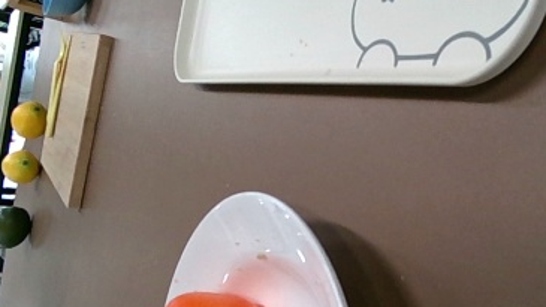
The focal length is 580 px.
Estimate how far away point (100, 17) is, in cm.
85.6
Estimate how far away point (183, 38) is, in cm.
48.9
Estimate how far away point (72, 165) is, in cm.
79.7
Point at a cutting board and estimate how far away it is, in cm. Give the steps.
Location: (66, 149)
Opposite edges: (58, 194), (89, 35)
Apparent size = √((89 - 58)² + (194 - 35)²) = 162 px
Actual size ≈ 23.6 cm
Distance from the camera = focal length · actual size / apparent size = 580 · 23.6 / 162 = 84.5 cm
